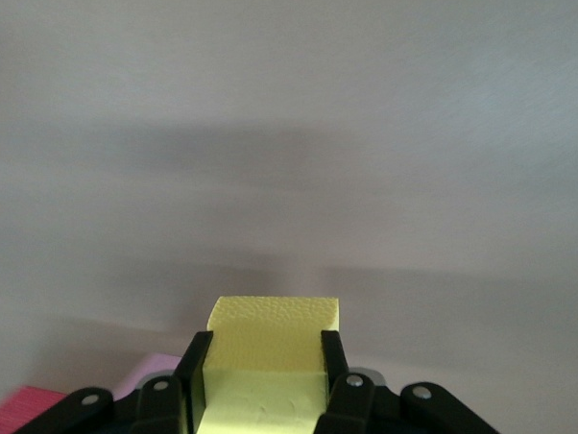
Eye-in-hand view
Q: In this picture, how far from the camera is the yellow block at <269, 352> (millimeters)?
A: Roughly 148 mm from the viewpoint.
Q: What's the camera's distance to the surface at <159, 354> (millimeters)?
A: Looks like 300 mm.
Q: Tell me if the surface at <287, 314> is farther away than the surface at <505, 115>. True or false?
A: False.
